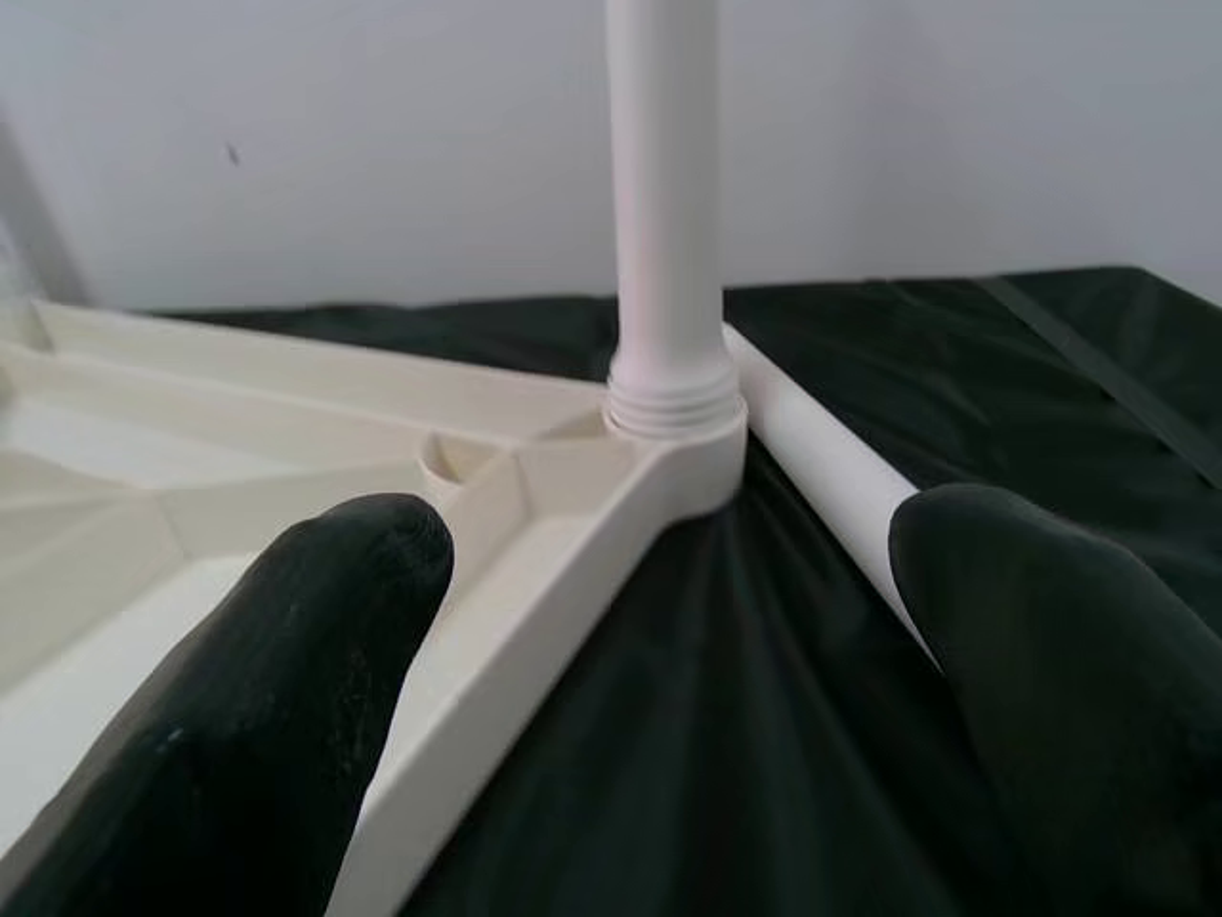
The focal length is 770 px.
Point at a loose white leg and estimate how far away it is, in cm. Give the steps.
Location: (821, 449)
Edges: (809, 505), (876, 453)
Size in pixels = sqrt((876 - 809)^2 + (505 - 453)^2) = 85 px
Physical size ≈ 3.0 cm
Distance = focal length * physical size / size in pixels = 770 * 3.0 / 85 = 27.2 cm
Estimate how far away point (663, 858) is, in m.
0.178
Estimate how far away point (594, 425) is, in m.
0.303
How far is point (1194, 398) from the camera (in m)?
0.359
